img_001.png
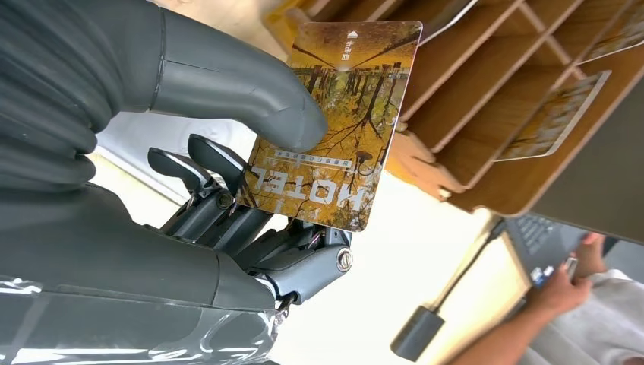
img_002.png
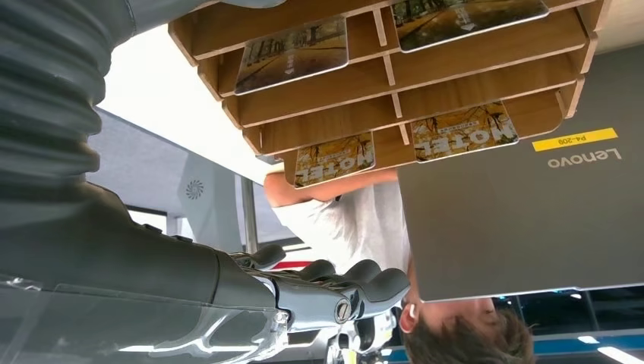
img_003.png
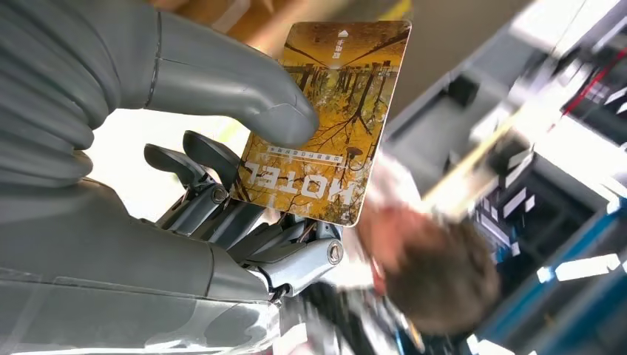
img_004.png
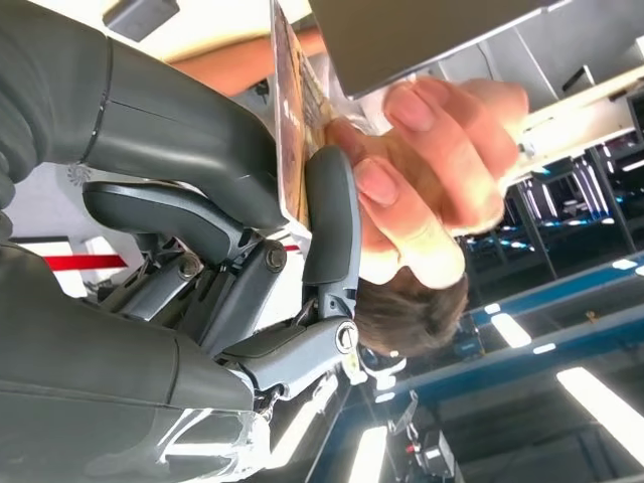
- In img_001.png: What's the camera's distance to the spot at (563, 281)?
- 51.7 cm.
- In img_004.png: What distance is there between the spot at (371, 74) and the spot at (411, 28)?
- 3.5 cm.
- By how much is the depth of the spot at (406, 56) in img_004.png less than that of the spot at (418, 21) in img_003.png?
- 10.4 cm.
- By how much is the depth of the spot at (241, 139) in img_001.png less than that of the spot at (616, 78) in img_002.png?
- 5.9 cm.
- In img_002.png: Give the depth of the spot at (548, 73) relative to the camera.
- 16.6 cm.
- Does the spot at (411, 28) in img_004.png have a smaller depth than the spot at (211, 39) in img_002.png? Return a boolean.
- False
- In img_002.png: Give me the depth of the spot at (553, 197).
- 27.7 cm.
